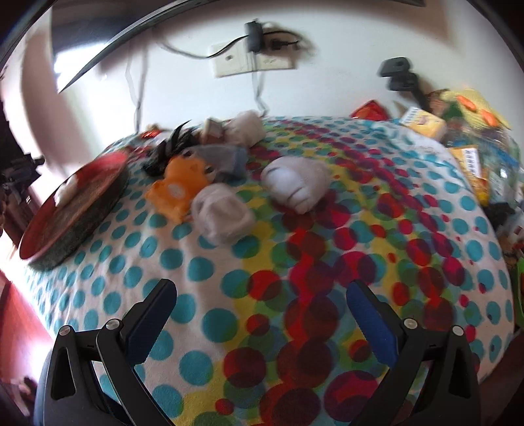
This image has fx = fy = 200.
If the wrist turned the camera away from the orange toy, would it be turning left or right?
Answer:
Right
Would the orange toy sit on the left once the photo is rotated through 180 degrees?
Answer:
No
